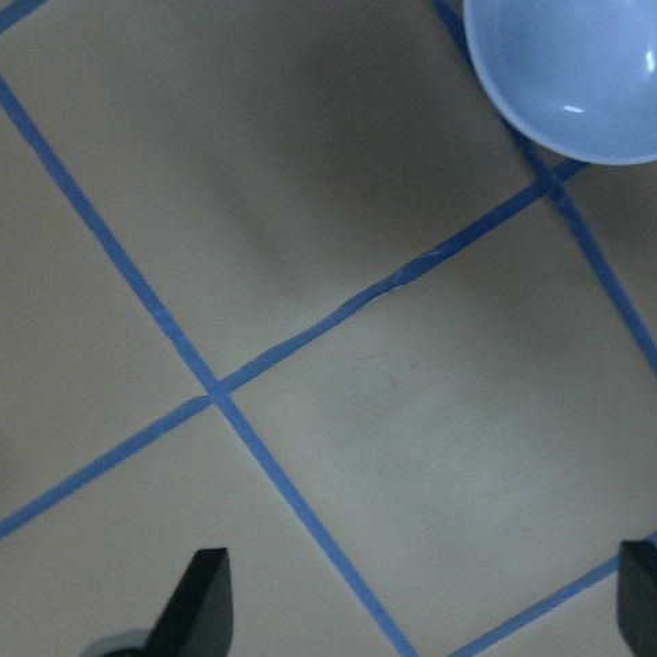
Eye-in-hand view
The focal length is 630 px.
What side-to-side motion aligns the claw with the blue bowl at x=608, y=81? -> 11.3 centimeters right
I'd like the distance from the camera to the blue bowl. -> 34.0 centimeters
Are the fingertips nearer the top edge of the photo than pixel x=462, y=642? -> yes
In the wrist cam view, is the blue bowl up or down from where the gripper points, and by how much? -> 17.0 centimeters up
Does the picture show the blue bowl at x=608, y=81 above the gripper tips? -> yes
